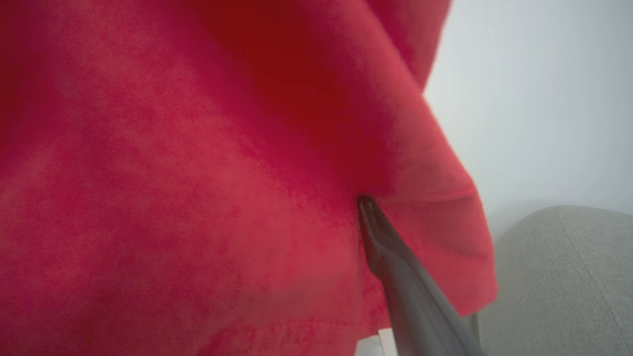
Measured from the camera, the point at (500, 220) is 52.4 cm away.
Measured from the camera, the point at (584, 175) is 42.7 cm away.
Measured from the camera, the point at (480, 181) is 51.3 cm away.
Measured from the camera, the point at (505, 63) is 42.5 cm away.
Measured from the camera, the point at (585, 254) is 31.0 cm away.
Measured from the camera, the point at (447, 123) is 50.3 cm away.
